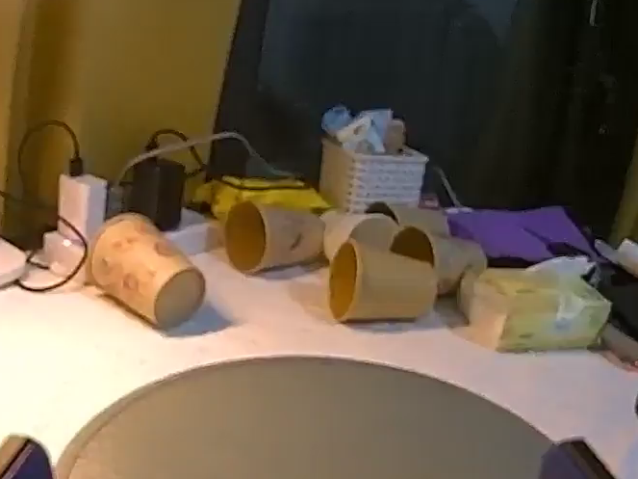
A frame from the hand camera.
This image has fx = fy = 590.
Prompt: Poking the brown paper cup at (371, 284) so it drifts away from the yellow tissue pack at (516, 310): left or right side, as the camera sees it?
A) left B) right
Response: B

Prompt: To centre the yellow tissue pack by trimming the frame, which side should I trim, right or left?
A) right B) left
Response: B

